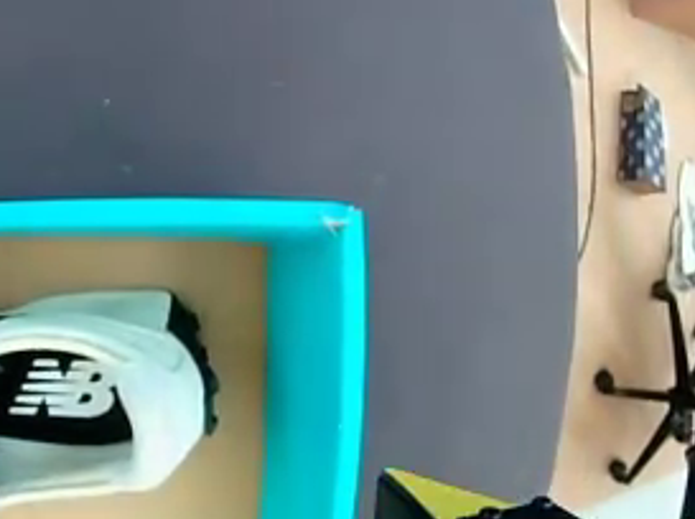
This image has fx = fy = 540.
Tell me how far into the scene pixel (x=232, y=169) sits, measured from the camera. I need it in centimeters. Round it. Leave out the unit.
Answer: 30
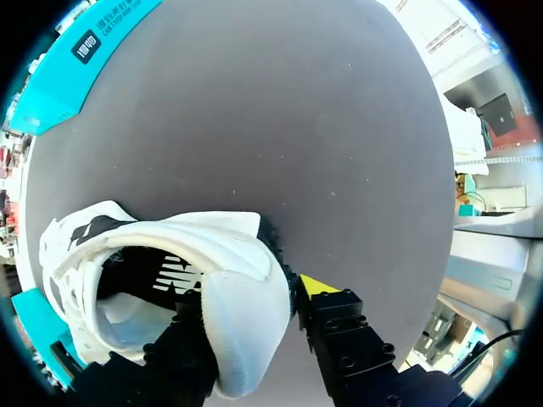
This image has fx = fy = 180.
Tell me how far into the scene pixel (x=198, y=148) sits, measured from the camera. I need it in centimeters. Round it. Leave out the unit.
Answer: 15
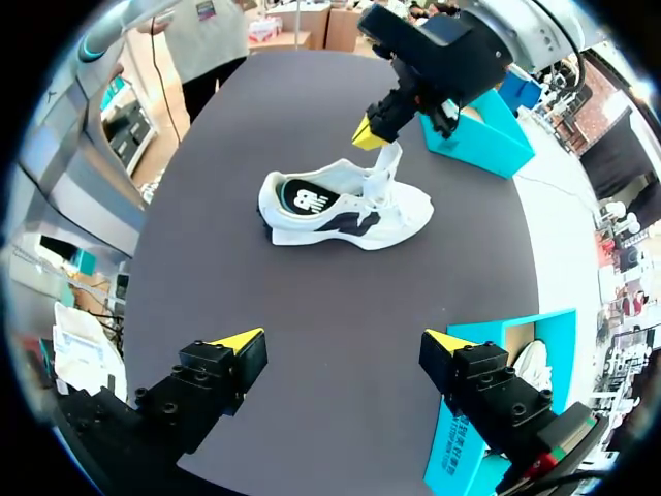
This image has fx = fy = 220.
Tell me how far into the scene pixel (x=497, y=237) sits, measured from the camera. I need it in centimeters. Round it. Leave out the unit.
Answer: 43
